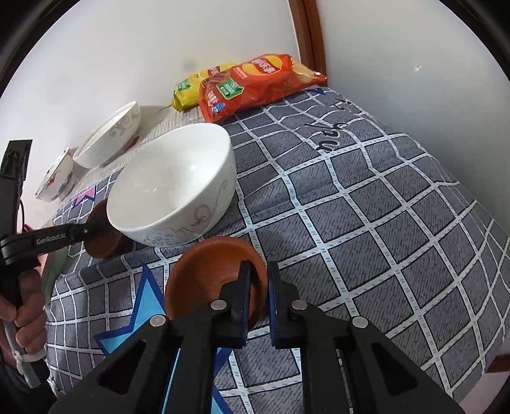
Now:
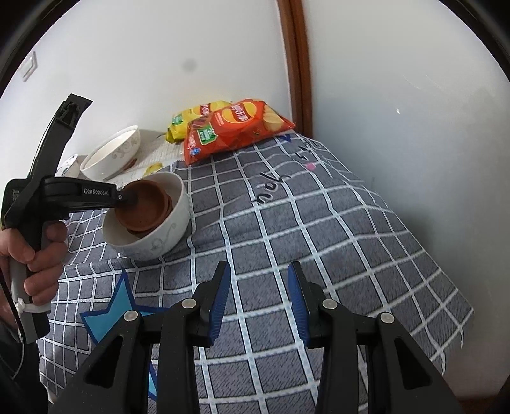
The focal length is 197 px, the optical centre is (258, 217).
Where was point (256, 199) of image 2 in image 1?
[319, 147]
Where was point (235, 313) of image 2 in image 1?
[338, 294]
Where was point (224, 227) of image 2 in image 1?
[290, 182]
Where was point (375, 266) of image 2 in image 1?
[459, 213]
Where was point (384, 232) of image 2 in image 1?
[448, 181]
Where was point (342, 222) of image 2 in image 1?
[417, 169]
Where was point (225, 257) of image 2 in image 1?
[301, 221]
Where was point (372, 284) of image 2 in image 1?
[463, 232]
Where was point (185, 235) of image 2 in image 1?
[233, 201]
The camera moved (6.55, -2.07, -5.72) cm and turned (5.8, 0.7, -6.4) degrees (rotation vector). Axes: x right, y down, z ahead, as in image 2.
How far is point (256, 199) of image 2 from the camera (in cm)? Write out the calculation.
In image 1: (319, 147)
Lens distortion: too large to triangulate
Depth ≈ 23.8 cm
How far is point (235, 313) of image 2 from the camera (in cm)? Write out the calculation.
In image 1: (338, 294)
Lens distortion: too large to triangulate
Depth ≈ 16.6 cm
